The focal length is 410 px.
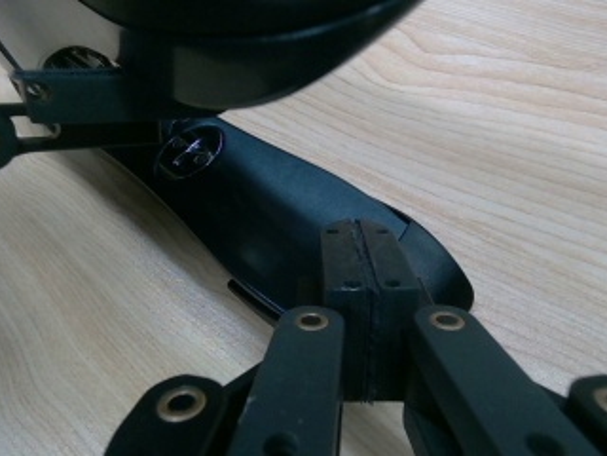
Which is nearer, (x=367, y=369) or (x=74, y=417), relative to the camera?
(x=367, y=369)

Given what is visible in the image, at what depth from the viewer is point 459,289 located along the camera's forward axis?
4.24 inches

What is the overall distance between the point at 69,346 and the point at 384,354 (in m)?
0.115

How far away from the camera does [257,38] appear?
43mm

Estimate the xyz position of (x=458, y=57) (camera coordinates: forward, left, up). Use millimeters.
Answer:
(177, -68, 74)

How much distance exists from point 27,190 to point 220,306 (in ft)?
0.375

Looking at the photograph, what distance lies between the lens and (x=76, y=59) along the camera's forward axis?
108mm

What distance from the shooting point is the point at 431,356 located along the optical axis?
0.180 feet

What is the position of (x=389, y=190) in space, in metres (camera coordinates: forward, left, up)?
(0.146, -0.031, 0.013)

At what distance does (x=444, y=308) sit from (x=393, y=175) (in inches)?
3.65

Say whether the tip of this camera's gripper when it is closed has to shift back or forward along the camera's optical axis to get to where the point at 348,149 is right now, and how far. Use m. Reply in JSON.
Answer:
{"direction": "forward", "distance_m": 0.049}

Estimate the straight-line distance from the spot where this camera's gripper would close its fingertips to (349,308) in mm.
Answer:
47

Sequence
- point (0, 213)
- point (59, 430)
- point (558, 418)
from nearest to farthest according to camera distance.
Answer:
point (558, 418) < point (59, 430) < point (0, 213)

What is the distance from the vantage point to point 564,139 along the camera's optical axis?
0.470ft

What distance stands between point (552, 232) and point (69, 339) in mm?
160

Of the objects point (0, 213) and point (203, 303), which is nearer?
point (203, 303)

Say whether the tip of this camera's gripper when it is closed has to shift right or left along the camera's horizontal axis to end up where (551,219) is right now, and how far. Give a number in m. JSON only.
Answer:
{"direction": "right", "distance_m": 0.066}

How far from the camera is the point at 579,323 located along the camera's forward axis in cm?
10.9

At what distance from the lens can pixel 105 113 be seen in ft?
0.245

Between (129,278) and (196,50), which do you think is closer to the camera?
(196,50)

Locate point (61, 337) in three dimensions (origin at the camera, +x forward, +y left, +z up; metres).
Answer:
(0.140, 0.081, -0.036)

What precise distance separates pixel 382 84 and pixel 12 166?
6.84 inches

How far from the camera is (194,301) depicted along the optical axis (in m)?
0.137

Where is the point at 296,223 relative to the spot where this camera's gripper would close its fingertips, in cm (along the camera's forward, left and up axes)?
(1.2, 1.5, 0.8)

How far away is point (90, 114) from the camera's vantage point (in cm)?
7.4

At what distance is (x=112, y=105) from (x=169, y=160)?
8.0 centimetres

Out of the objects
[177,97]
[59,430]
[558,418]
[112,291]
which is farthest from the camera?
[112,291]
